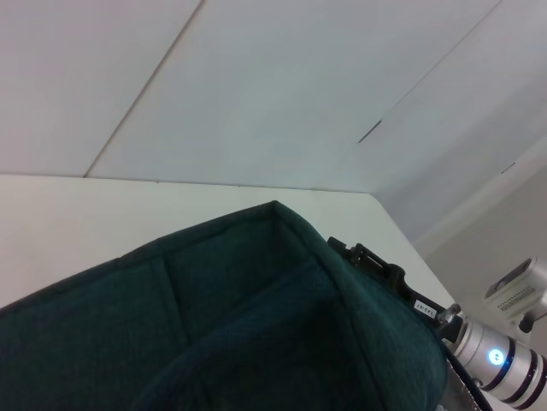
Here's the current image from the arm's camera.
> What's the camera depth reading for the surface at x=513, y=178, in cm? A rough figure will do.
135 cm.
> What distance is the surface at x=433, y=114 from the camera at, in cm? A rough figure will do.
76 cm.
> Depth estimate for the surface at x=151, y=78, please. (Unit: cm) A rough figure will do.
42 cm.
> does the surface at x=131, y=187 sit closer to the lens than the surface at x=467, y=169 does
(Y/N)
Y.
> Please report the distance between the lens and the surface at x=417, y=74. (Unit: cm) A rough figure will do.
64 cm.
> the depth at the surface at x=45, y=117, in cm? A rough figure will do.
40 cm.
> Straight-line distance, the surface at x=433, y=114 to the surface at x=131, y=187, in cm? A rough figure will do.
46 cm.
